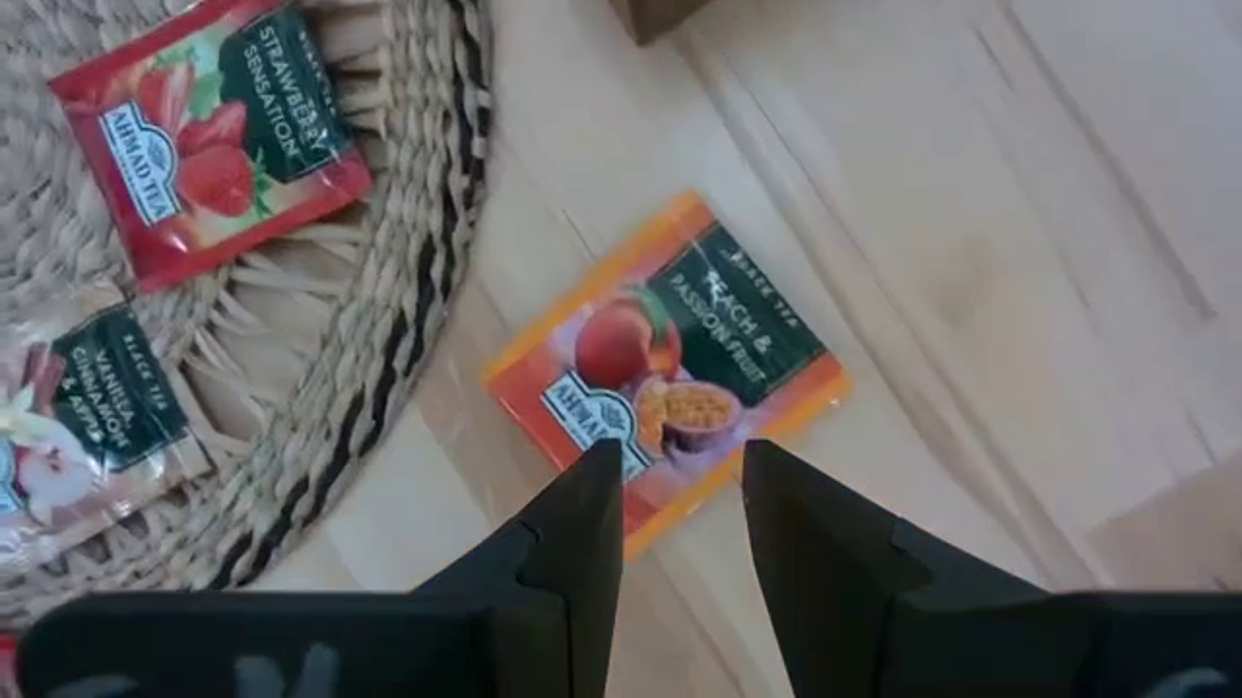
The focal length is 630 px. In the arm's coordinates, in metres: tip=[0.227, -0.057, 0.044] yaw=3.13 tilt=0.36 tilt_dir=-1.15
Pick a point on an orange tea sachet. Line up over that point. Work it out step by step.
Orange tea sachet: pixel (674, 361)
Spot straight below the gripper: (696, 418)
Gap right in the picture ~ -0.006 m
Gap up in the picture ~ 0.015 m
Picture right, in the arm's axes = (cos(yaw), sin(yaw)) = (cos(3.13), sin(3.13)) = (-1.000, 0.012)
Picture up, in the arm's axes = (-sin(yaw), cos(yaw)) = (-0.012, -1.000)
Move = gap right * picture right + gap up * picture up = -0.006 * (-1.000, 0.012) + 0.015 * (-0.012, -1.000) = (0.006, -0.015) m
New position = tip + move = (0.227, -0.057) + (0.006, -0.015) = (0.233, -0.072) m
Distance to move = sqrt(0.006**2 + (-0.015)**2) = 0.016 m
Lined up already (within 0.02 m)? 0.016 < 0.02, so yes
